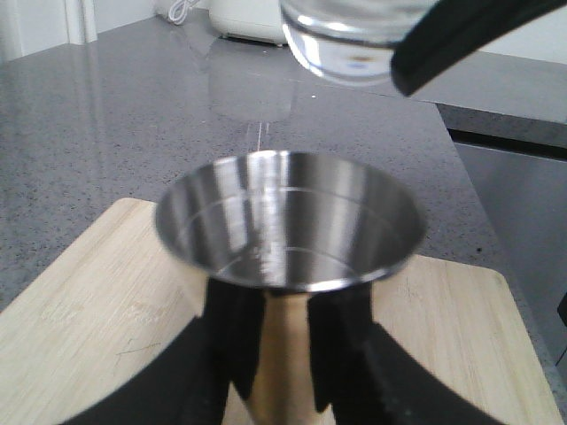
What is the depth value of the spot at pixel (273, 312)? 7 cm
Is the spot at pixel (437, 369) or the spot at pixel (123, 192) the nearer one? the spot at pixel (437, 369)
Find the distance between the spot at pixel (319, 379) and the camera. 8 cm
Would the spot at pixel (328, 271) be farther from the viewpoint than the spot at pixel (388, 289)? yes
At what distance from the camera does the spot at pixel (363, 252) appear? 10 cm
